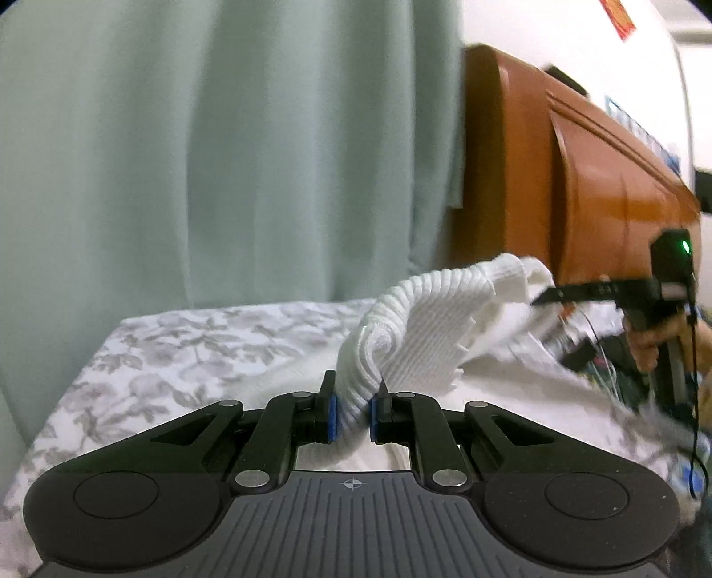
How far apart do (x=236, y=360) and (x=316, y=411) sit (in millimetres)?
332

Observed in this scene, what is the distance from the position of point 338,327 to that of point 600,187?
0.635m

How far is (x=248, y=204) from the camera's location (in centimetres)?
51.8

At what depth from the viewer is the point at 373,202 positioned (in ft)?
1.899

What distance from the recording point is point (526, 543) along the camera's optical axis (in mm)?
39

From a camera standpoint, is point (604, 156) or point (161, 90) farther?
point (604, 156)

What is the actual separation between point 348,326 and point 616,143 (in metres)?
0.832

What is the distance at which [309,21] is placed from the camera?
43.5 cm

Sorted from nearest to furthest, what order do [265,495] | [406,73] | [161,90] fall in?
[265,495] < [161,90] < [406,73]

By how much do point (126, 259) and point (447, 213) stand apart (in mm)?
615

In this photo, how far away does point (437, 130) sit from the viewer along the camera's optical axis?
54.7 cm

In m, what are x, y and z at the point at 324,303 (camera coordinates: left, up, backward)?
(0.062, -0.005, -0.598)

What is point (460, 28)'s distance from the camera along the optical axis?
0.492m

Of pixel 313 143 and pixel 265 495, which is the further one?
pixel 313 143

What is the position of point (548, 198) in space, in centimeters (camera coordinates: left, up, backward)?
(-36.6, 19.8, -54.2)

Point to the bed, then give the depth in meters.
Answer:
[187, 351], 0.400 meters

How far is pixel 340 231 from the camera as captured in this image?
600mm

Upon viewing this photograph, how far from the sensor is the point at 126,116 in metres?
0.386
